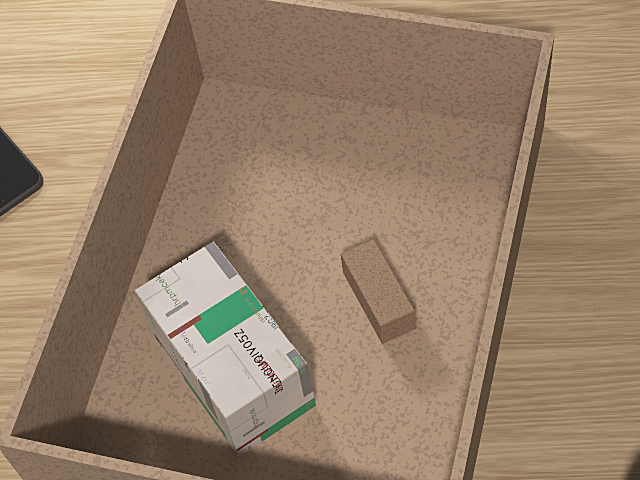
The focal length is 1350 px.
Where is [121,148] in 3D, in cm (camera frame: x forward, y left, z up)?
(99.0, 14.6, 6.7)

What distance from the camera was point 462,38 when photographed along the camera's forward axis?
102.8cm

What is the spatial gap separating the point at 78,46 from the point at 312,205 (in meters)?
0.274

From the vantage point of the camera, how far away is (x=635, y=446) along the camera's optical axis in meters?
0.967

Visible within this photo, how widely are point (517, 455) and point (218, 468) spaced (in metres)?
0.217

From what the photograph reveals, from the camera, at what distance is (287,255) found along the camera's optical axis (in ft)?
3.497

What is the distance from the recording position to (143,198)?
1.058m

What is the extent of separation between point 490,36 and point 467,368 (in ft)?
0.823

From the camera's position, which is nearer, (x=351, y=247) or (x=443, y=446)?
(x=443, y=446)

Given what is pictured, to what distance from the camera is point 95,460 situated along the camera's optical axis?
2.838 feet

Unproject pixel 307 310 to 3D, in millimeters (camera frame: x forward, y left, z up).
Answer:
(1040, 10, -54)

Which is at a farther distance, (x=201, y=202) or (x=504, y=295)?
(x=201, y=202)

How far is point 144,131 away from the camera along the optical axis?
1.033m

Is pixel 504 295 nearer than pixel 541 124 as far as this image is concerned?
Yes

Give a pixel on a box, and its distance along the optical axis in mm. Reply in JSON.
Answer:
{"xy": [378, 291], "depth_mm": 1007}

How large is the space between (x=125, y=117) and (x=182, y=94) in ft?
0.383

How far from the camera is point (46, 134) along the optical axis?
1147mm

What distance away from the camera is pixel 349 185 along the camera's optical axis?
1094 millimetres
